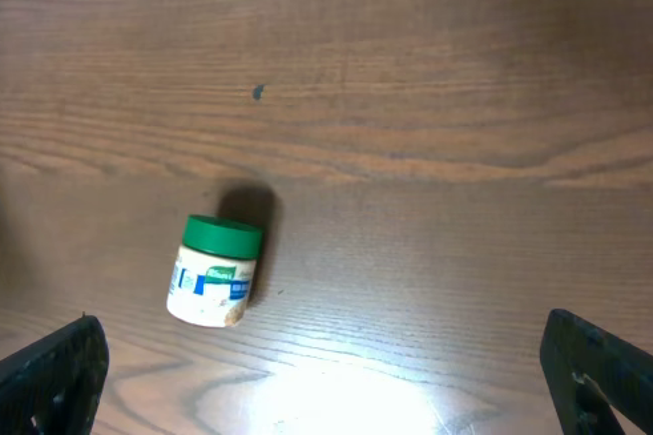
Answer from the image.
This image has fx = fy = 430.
Does the green-lidded jar sit on the left-hand side of the gripper in this picture?
yes
How far off is the green-lidded jar from whoever took this picture? Measure in cm. Digits only.
35.0
